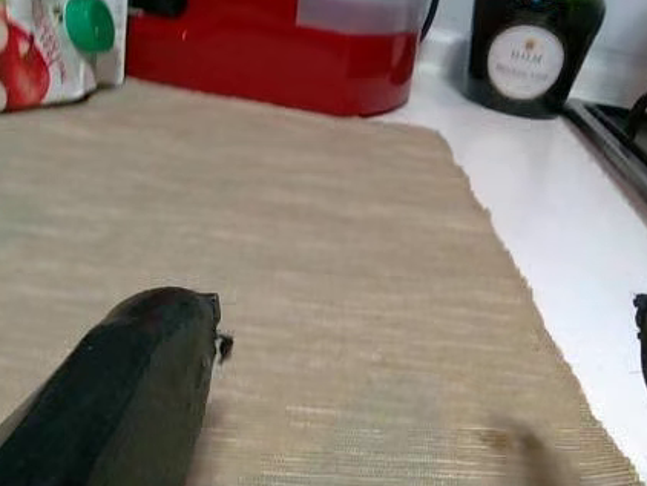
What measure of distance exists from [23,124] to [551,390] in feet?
0.844

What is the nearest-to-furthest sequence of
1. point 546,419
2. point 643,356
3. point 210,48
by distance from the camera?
1. point 643,356
2. point 546,419
3. point 210,48

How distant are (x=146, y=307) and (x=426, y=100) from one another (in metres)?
0.427

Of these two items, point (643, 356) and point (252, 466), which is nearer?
point (643, 356)

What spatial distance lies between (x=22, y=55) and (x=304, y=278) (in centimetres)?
19.1

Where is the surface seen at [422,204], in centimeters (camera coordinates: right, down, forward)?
(4.6, -1.8, 28.5)

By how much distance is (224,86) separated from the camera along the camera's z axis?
0.391 m

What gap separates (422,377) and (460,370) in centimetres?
1.3

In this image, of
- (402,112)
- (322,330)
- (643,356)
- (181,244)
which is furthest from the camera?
(402,112)

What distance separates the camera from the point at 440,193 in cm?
30.0

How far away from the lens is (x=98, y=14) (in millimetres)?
339

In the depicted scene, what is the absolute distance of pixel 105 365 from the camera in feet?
0.231

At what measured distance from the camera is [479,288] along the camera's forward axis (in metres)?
0.220

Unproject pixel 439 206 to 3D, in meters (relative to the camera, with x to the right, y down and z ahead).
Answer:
(0.054, -0.017, 0.285)

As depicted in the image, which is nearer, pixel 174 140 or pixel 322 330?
pixel 322 330

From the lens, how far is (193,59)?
0.386m

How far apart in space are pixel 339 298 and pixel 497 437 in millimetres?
71

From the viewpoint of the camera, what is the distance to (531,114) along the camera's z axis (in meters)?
0.479

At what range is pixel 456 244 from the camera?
251mm

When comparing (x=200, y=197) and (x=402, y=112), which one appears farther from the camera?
(x=402, y=112)

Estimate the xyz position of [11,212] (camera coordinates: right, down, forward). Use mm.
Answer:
(-107, -10, 224)

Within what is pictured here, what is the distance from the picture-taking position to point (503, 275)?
9.15 inches

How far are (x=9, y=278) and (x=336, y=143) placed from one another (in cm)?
19.8
